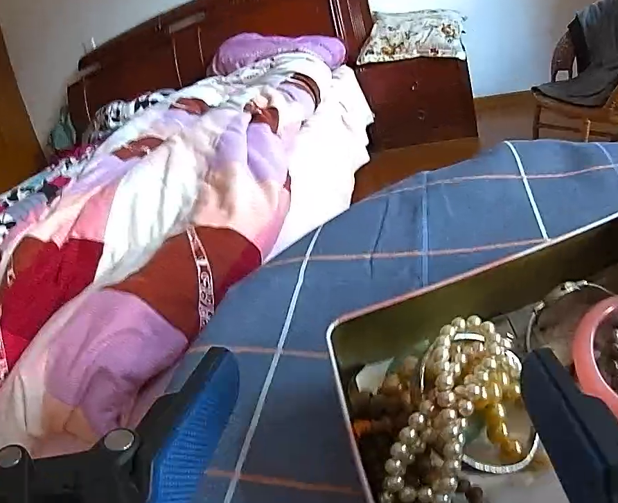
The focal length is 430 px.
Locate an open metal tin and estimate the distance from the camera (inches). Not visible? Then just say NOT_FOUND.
x=477, y=288, 8.4 in

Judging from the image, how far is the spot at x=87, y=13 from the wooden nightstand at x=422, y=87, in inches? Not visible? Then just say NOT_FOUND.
89.0

